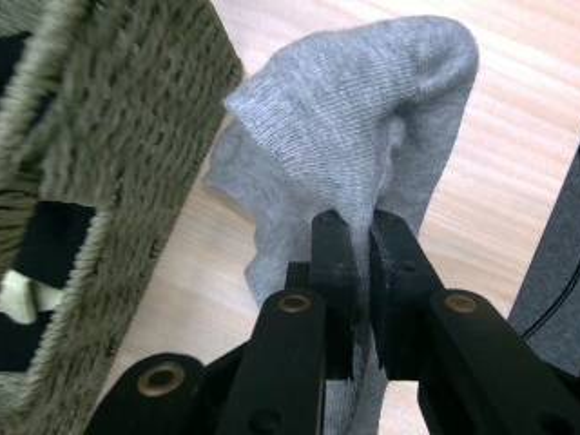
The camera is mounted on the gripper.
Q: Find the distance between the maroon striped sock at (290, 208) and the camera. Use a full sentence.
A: I can't find the maroon striped sock in this picture.
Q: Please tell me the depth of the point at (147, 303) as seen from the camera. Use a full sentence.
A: Along the camera's viewing axis, the point at (147, 303) is 21.7 cm out.
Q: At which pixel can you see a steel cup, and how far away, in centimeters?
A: I don't see the steel cup anywhere in the frame.
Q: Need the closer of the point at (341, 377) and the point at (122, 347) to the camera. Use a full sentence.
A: Looking at the point at (341, 377) and the point at (122, 347), the camera sits closer to the point at (341, 377).
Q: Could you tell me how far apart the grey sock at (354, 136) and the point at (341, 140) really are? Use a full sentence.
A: The segment joining the grey sock at (354, 136) and the point at (341, 140) has a length of 0.3 cm.
